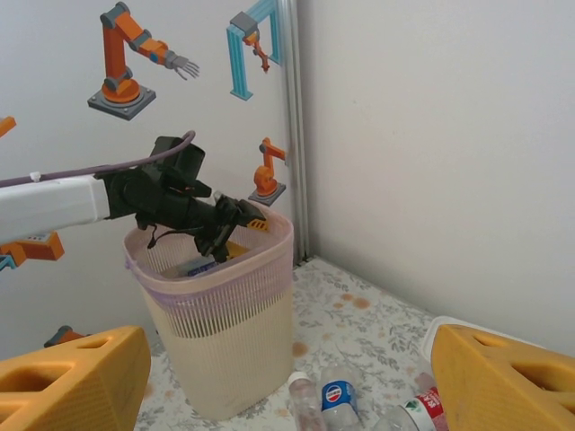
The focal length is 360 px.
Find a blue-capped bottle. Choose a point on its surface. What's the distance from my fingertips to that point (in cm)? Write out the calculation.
Where the fingertips would meet: at (290, 343), depth ≈ 9.4 cm
Blue-capped bottle: at (338, 379), depth ≈ 59.0 cm
Forward = object depth - fingertip depth = 59.0 - 9.4 = 49.6 cm
Right of the fingertips ≈ 8.3 cm
Down from the fingertips ≈ 24.2 cm
Distance = √(forward² + right² + down²) = √(49.6² + 8.3² + 24.2²) = 55.8 cm
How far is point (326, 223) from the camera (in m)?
1.052
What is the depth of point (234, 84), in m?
0.806
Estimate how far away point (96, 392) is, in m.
0.071
